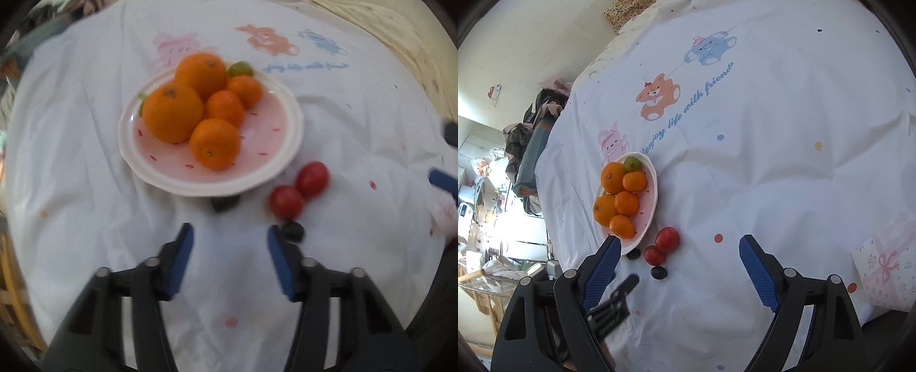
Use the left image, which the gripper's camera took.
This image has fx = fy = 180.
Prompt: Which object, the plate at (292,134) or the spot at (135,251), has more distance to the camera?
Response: the plate at (292,134)

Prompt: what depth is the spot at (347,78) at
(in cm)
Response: 23.0 cm

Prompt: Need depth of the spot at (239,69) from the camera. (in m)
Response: 0.181 m

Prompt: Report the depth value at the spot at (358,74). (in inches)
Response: 9.5 in

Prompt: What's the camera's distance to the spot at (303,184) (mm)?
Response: 148 mm

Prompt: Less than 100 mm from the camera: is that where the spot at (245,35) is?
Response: no

